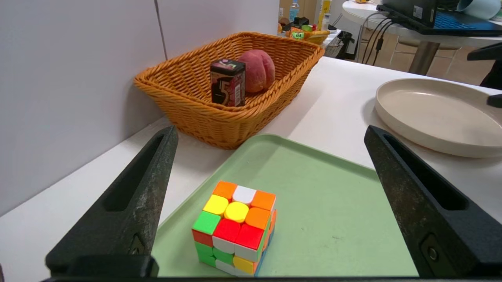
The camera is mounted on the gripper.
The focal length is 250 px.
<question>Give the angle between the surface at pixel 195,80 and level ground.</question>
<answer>About 77 degrees</answer>
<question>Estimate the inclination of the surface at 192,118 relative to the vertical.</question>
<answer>About 20 degrees</answer>
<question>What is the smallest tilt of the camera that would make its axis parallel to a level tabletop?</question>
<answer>About 39 degrees</answer>
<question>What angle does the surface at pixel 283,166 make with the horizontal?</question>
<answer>About 1 degree</answer>
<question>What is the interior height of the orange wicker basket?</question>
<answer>About 81 mm</answer>
